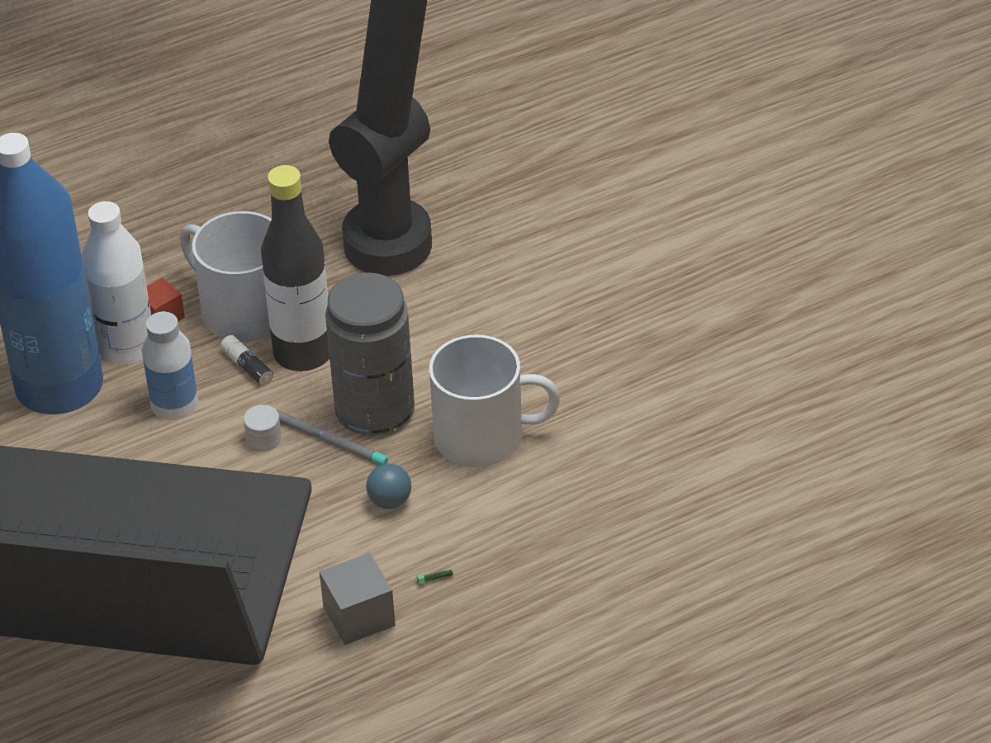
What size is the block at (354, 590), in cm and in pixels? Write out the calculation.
True span: about 6.9 cm
Opposite edges: (344, 562), (371, 634)
Span in the image = sqrt((371 - 344)^2 + (634 - 562)^2) = 77 px
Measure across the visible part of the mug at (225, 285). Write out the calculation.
True span: about 12.4 cm
Opposite edges: (225, 213), (225, 337)
Span in the image = 337 - 213 = 124 px
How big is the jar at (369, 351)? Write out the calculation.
True span: about 16.3 cm
Opposite edges: (362, 274), (378, 435)
Span in the image = sqrt((378 - 362)^2 + (435 - 274)^2) = 162 px
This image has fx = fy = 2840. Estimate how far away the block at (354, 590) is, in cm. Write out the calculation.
Depth = focal length * true span / span in the image = 2840 * 6.9 / 77 = 254.5 cm
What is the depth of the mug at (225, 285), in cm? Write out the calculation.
Depth = focal length * true span / span in the image = 2840 * 12.4 / 124 = 284.0 cm
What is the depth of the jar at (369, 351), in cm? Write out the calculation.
Depth = focal length * true span / span in the image = 2840 * 16.3 / 162 = 285.8 cm
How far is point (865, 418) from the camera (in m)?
2.739
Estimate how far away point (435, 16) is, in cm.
319.4
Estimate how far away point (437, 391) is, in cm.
266.2
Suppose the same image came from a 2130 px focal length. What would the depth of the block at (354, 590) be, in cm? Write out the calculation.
Depth = focal length * true span / span in the image = 2130 * 6.9 / 77 = 190.9 cm
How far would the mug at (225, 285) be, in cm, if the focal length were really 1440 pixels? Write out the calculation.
Depth = focal length * true span / span in the image = 1440 * 12.4 / 124 = 144.0 cm
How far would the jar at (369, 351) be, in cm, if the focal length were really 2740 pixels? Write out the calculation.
Depth = focal length * true span / span in the image = 2740 * 16.3 / 162 = 275.7 cm
